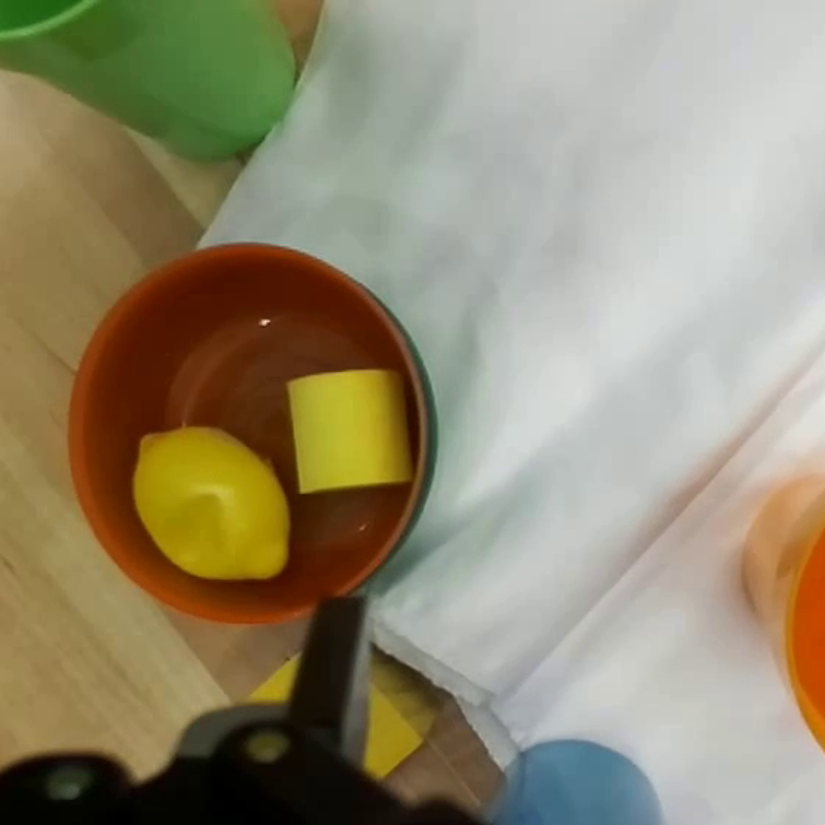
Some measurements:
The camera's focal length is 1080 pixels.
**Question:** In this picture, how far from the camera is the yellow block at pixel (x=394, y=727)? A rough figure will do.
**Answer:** around 35 cm

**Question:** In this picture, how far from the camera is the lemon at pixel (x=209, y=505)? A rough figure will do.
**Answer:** around 34 cm

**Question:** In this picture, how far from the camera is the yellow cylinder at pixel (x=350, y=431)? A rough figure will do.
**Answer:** around 34 cm

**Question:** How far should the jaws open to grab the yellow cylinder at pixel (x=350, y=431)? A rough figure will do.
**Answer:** around 4 cm

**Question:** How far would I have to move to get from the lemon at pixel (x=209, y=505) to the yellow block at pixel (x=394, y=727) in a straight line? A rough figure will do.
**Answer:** around 9 cm

